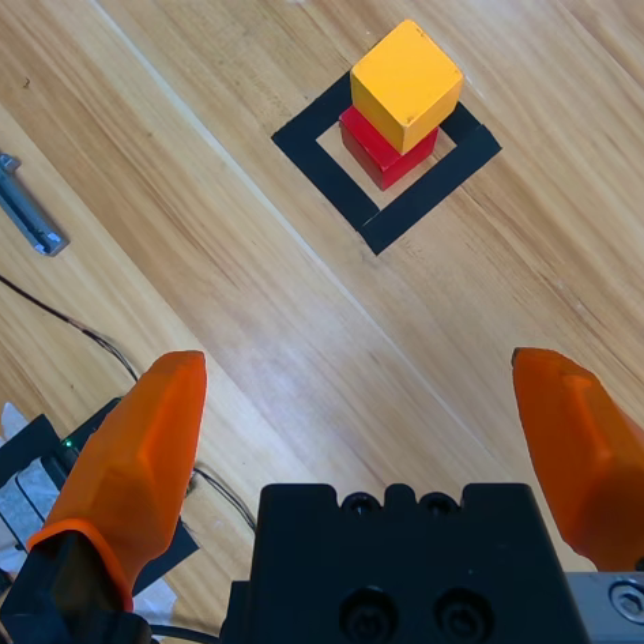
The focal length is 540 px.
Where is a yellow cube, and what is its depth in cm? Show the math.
Position in the image: (407, 85)
Edge pixels: (369, 120), (441, 52)
Size in pixels = √((441 − 369)² + (120 − 52)²) = 99 px
True size ≈ 4.7 cm
Depth = focal length × true size ÷ size in pixels = 540 × 4.7 ÷ 99 = 25.6 cm
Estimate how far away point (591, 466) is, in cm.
10.4
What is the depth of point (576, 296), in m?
0.324
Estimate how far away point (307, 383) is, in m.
0.333
